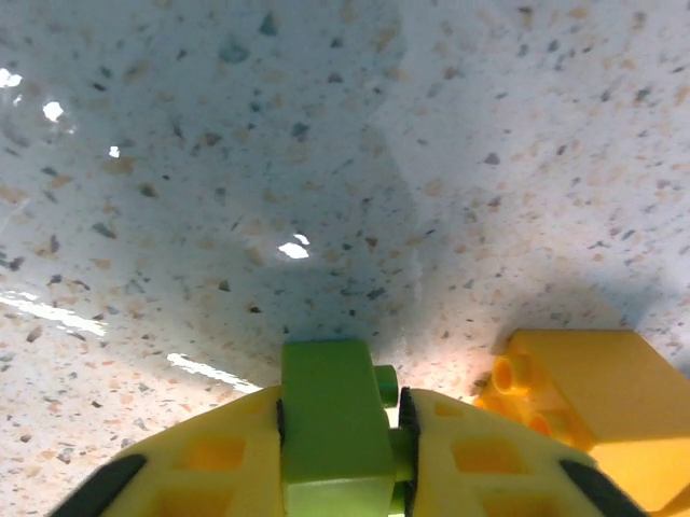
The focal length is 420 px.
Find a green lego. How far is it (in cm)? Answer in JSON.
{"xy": [346, 460], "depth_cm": 6.9}
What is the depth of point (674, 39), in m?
0.070
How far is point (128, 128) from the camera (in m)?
0.063
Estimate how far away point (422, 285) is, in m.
0.090
